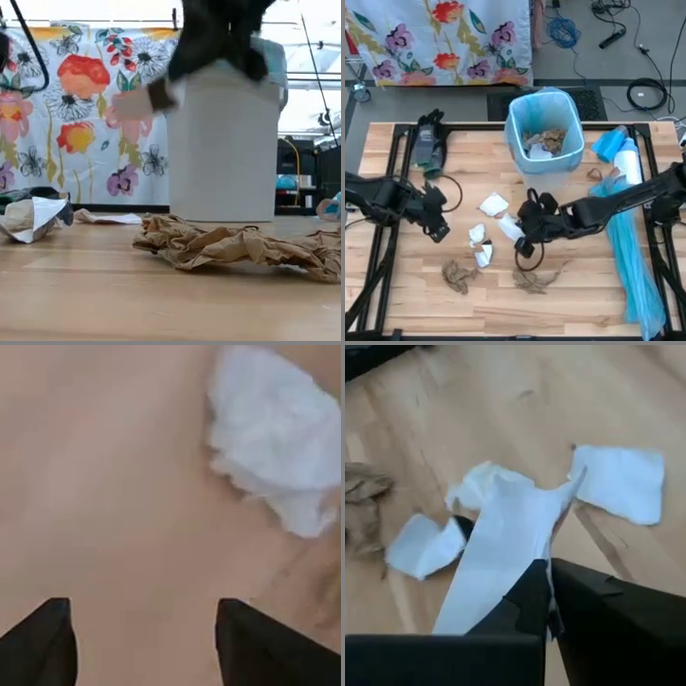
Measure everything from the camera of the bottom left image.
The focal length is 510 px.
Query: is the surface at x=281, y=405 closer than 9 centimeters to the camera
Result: No.
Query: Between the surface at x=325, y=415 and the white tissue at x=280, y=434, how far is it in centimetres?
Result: 2.2 centimeters.
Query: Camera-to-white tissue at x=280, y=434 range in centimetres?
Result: 20.9 centimeters.
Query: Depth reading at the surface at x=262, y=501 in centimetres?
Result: 22.7 centimeters.
